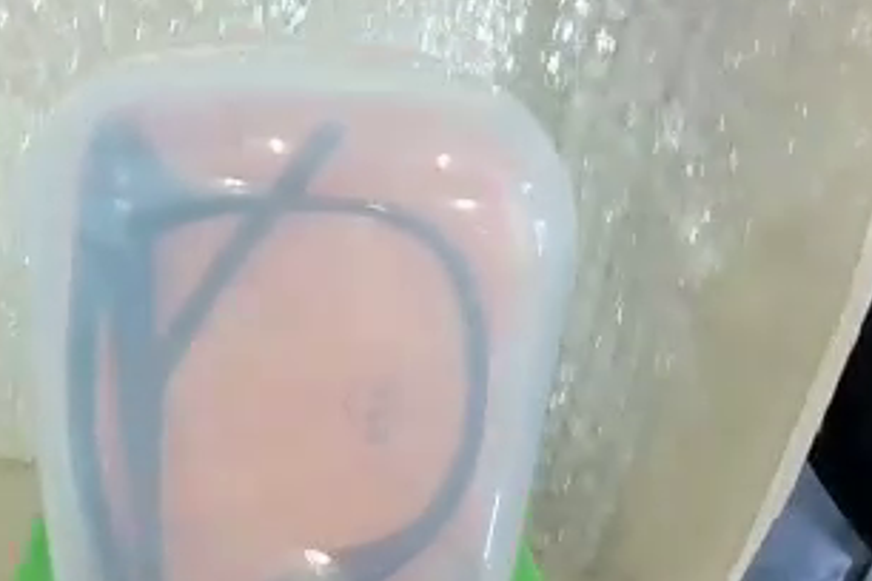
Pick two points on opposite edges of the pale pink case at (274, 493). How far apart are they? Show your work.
Physical size ~ 5.7 cm
Opposite edges: (44, 484), (525, 503)
Apparent size = sqrt((525 - 44)**2 + (503 - 484)**2) = 481 px
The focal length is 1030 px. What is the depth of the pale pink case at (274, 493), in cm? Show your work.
Distance = focal length * physical size / apparent size = 1030 * 5.7 / 481 = 12.2 cm
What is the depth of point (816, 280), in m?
0.246
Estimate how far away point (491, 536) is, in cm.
12.0
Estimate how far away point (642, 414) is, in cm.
30.6
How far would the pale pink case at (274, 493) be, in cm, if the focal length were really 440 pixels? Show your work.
Distance = focal length * physical size / apparent size = 440 * 5.7 / 481 = 5.2 cm
